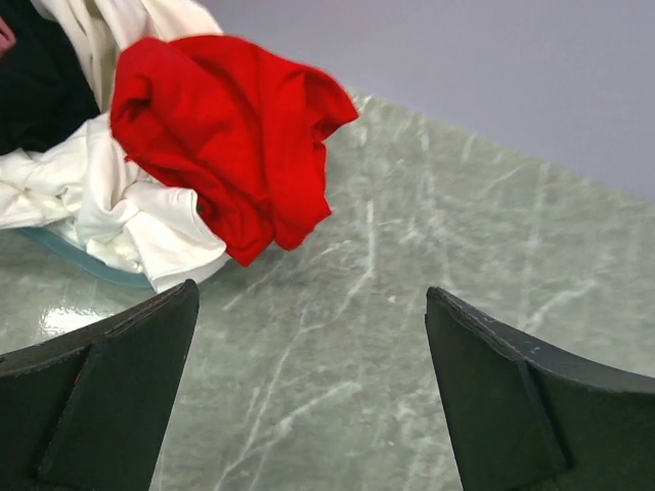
Looking through the camera, the surface at (x=157, y=54) is about 27.3 cm away.
The surface at (x=35, y=412) is at a depth of 6.8 cm.
In this image, the depth of the surface at (x=497, y=441) is roughly 8.7 cm.
The distance between the lens and the surface at (x=613, y=251) is 66.1 cm.
The range from the camera to the surface at (x=511, y=233) is 58.8 cm.
The surface at (x=344, y=298) lies at roughly 46.2 cm from the camera.
The camera's distance to the surface at (x=134, y=461) comes out to 10.3 cm.
